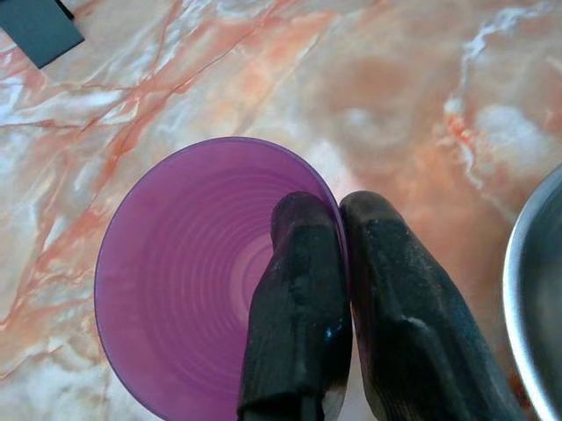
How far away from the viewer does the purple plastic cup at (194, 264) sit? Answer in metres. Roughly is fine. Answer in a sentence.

In camera coordinates, the purple plastic cup at (194, 264) has a depth of 0.14 m.

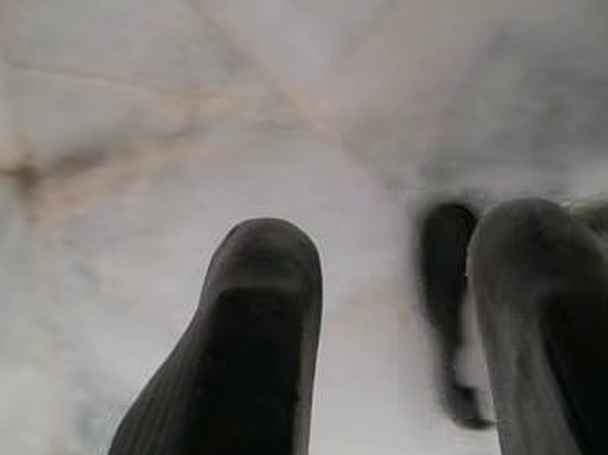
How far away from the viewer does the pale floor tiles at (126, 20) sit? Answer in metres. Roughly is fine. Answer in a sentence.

In camera coordinates, the pale floor tiles at (126, 20) has a depth of 0.67 m.

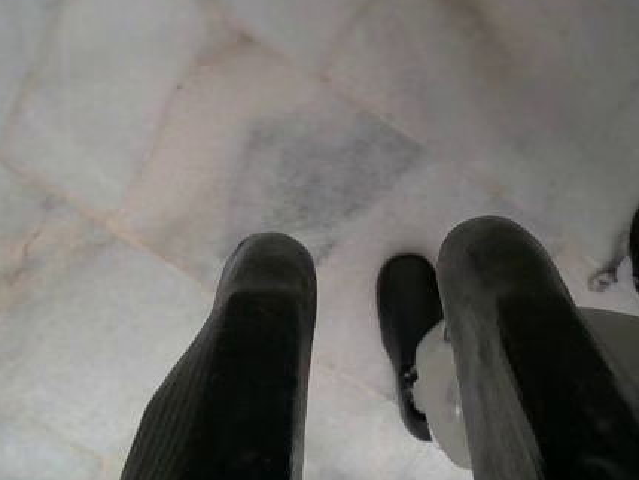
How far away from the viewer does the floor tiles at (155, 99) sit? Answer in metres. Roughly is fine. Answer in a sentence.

In camera coordinates, the floor tiles at (155, 99) has a depth of 0.65 m.

